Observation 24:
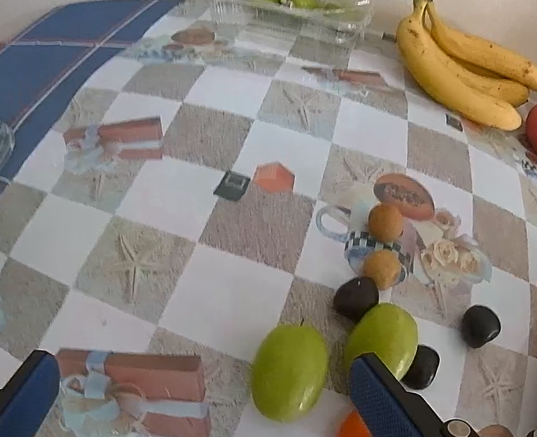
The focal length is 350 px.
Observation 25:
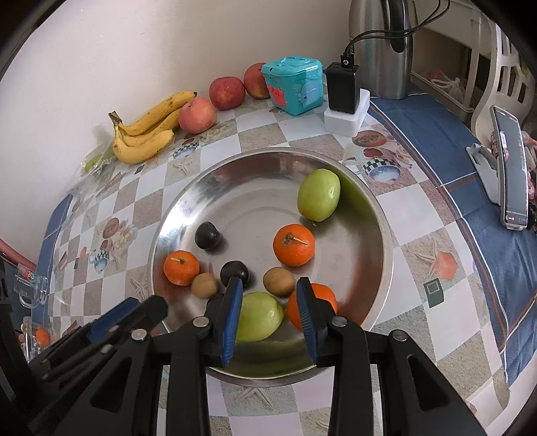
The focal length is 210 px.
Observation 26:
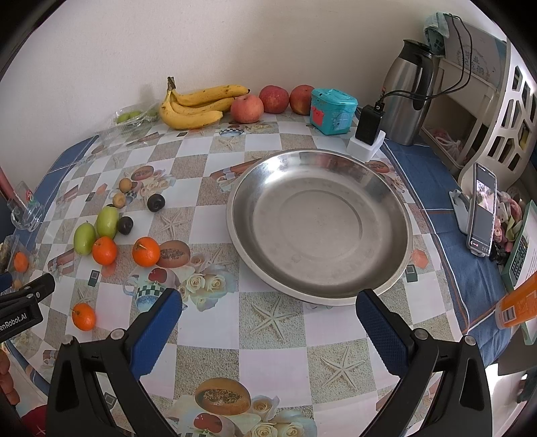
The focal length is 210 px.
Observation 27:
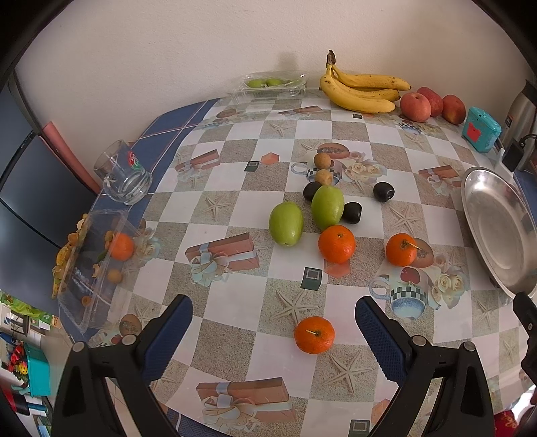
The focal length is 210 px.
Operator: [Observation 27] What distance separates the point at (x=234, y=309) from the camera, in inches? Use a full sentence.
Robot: The image puts the point at (x=234, y=309) at a depth of 8.5 inches.
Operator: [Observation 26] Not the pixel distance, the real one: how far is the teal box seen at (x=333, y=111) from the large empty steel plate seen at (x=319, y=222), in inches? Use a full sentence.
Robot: The distance from the teal box seen at (x=333, y=111) to the large empty steel plate seen at (x=319, y=222) is 9.4 inches.
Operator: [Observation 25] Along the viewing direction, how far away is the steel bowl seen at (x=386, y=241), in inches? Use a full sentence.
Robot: The steel bowl seen at (x=386, y=241) sits 5.7 inches from the camera.
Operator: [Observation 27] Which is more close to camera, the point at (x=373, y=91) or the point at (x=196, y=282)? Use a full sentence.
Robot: Between the point at (x=196, y=282) and the point at (x=373, y=91), the nearer to the camera turns out to be the point at (x=196, y=282).
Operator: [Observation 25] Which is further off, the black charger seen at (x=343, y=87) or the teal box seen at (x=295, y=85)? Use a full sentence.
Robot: As for the black charger seen at (x=343, y=87) and the teal box seen at (x=295, y=85), the farther away is the teal box.
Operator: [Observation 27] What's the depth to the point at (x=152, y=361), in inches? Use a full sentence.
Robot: The z-distance from the camera to the point at (x=152, y=361) is 2.4 inches.
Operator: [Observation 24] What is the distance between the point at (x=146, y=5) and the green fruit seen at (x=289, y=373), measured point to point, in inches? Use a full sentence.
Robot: A string stretched from the point at (x=146, y=5) to the green fruit seen at (x=289, y=373) would measure 20.6 inches.
